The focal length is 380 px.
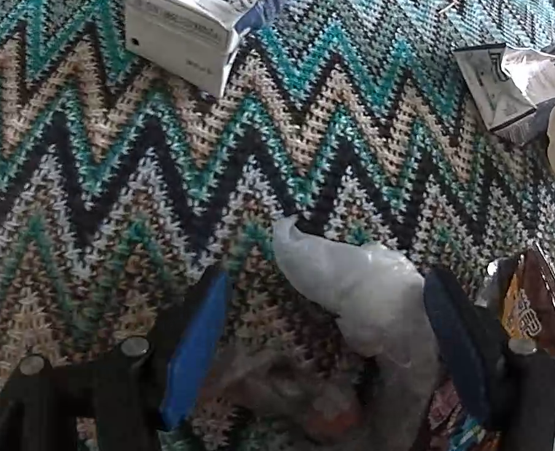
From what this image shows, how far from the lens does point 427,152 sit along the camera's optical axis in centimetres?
17.3

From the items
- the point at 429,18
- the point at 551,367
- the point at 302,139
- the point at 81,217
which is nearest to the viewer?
the point at 551,367

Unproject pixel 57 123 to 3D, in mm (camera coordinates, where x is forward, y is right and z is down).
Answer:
(134, -93, -38)

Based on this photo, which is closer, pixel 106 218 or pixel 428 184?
pixel 106 218

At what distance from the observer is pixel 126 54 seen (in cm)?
15.0

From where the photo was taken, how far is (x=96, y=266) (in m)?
0.12

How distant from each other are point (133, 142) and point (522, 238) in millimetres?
195

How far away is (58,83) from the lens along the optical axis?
138mm

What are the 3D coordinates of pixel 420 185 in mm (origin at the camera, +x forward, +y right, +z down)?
(166, 66, -18)

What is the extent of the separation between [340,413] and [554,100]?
0.761 feet

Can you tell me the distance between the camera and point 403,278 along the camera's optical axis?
0.12 m

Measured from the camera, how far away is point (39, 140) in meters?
0.13

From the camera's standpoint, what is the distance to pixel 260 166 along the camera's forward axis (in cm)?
15.1

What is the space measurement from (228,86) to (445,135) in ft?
0.37

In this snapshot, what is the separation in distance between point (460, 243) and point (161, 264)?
130 millimetres

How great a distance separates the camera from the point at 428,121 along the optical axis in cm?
17.9

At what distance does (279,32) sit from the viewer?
0.17 meters

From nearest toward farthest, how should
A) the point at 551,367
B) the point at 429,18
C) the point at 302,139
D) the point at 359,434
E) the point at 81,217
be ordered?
the point at 551,367 < the point at 359,434 < the point at 81,217 < the point at 302,139 < the point at 429,18

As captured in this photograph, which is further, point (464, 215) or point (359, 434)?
point (464, 215)

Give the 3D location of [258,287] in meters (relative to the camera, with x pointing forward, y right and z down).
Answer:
(0.137, -0.007, 0.023)

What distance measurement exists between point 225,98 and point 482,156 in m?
0.14

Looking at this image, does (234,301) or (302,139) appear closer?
(234,301)
